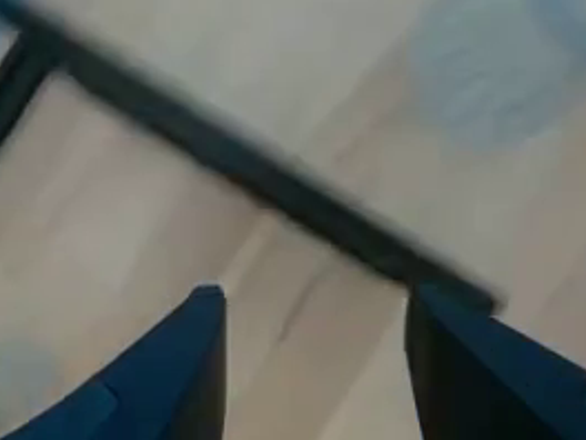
What is the distance between the camera and the surface at 74,96 (mm)? Reply in plain English.
Roughly 396 mm from the viewpoint.
Say the depth of the surface at 500,367. Measure in mm. Reply in plain English.
Maybe 80 mm.
What depth would a depth sensor at the camera report for the surface at 271,314 (mm)? Reply in plain English.
That's 406 mm.
